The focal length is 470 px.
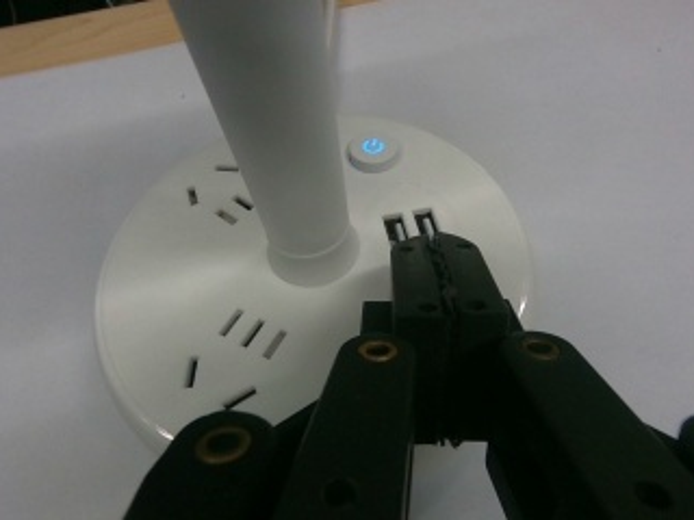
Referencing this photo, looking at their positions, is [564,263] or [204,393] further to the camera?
[564,263]

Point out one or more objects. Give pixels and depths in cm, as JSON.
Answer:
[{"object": "power button", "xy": [374, 150], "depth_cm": 14.4}]

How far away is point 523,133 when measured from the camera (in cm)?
18.9

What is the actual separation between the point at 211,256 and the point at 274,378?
0.040m

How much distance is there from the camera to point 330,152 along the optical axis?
9.1 cm

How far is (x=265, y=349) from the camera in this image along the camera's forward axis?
0.111 m

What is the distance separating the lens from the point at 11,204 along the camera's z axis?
19.4 centimetres

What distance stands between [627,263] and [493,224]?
0.191 feet

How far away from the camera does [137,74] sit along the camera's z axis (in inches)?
9.34

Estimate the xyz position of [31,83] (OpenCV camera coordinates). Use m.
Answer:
(-0.153, -0.086, 0.241)

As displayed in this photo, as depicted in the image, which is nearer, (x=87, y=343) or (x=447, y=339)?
(x=447, y=339)

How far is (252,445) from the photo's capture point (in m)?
0.058

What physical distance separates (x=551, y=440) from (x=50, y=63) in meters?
0.328

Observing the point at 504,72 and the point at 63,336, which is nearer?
the point at 63,336

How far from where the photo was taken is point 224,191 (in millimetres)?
143

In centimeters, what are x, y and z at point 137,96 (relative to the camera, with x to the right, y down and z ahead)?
(-9.7, -7.6, 22.7)

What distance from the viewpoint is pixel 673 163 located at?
17.2 centimetres

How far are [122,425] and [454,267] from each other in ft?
0.350
